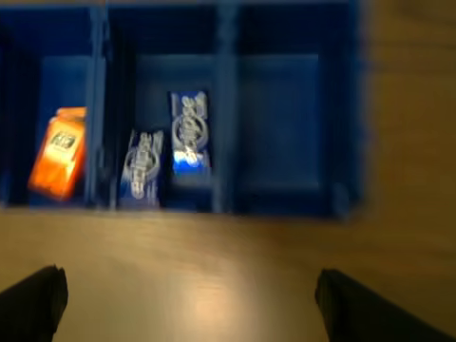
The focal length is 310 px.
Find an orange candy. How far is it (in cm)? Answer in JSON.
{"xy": [56, 175], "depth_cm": 27.0}
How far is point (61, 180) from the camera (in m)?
0.270
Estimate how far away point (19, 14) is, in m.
0.248
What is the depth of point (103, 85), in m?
0.233
